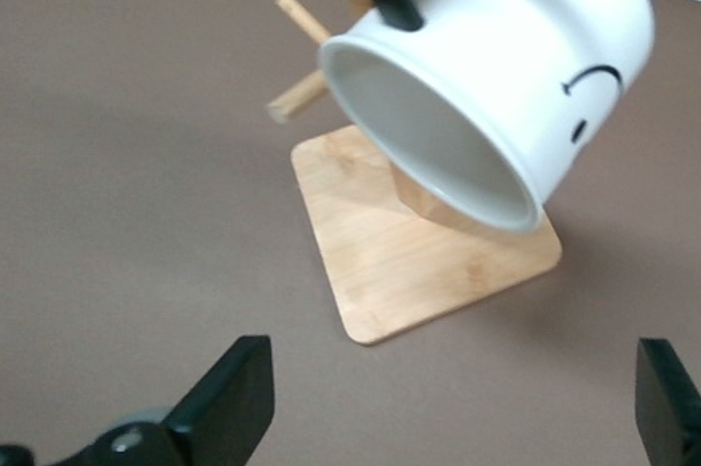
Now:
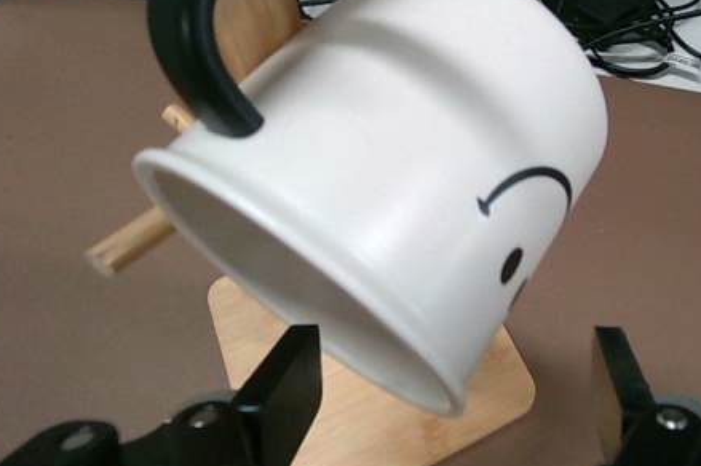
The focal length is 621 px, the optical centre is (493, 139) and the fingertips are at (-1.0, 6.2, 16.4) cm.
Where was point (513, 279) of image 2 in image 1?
[579, 140]
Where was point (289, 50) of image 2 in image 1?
out of view
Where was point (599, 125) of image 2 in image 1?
[648, 39]
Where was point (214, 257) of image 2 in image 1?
[353, 116]
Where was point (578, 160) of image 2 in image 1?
[630, 62]
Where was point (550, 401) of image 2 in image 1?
[572, 260]
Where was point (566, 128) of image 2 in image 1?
[624, 40]
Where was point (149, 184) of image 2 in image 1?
[327, 58]
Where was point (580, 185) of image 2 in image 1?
[629, 81]
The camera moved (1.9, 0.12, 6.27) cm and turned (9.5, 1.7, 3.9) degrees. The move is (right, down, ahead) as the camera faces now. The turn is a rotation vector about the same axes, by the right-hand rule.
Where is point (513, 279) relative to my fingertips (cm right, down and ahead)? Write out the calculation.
In image 1: (579, 140)
Lens distortion: small
Corrected for the turn = (579, 140) rotated by (-9.5, -1.7, -3.9) degrees = (565, 238)
Disparity in x = 565 - 513 = 52 px
Pixels from centre = 565 - 493 = 72 px
Depth = (focal length * move right - pixels from centre * move ahead) / disparity = (621 * 1.9 - 72 * 6.27) / 52 = (1179.9 - 451.44) / 52 = 728.46 / 52 = 14.0 cm
Right of the camera = (x - centre x) * depth / focal length = (513 - 493) * 14.0 / 621 = 0.5 cm
Down from the camera = (y - centre y) * depth / focal length = (279 - 139) * 14.0 / 621 = 3.2 cm
Offset = (right, down, depth) - fingertips = (0.5, 3.2, 14.0) - (-1.0, 6.2, 16.4) = (1.5, -3.0, -2.4) cm
Between the fingers? no
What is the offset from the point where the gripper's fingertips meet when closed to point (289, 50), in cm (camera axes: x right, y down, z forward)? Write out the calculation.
In image 1: out of view, so can't triangulate
Depth ≈ 14.5 cm
Right of the camera = (x - centre x) * depth / focal length = (289 - 493) * 14.5 / 621 = -4.8 cm
Down from the camera = (y - centre y) * depth / focal length = (50 - 139) * 14.5 / 621 = -2.1 cm
Offset = (right, down, depth) - fingertips = (-4.8, -2.1, 14.5) - (-1.0, 6.2, 16.4) = (-3.8, -8.3, -1.9) cm
Between the fingers? no
